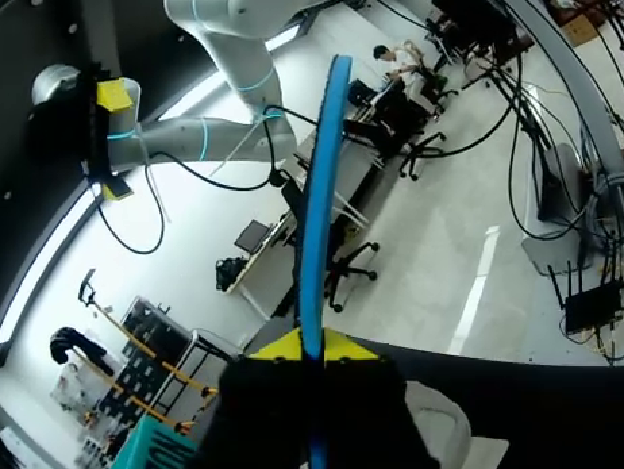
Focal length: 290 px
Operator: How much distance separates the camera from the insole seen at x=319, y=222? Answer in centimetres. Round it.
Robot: approx. 9 centimetres
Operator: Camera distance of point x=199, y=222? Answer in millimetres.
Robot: approx. 3075 millimetres
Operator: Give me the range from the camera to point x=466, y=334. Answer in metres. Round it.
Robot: approx. 1.03 metres
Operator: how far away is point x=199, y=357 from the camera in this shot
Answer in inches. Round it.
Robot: approx. 108 inches
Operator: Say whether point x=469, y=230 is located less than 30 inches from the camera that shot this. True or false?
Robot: false
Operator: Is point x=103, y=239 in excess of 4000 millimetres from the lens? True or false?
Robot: false
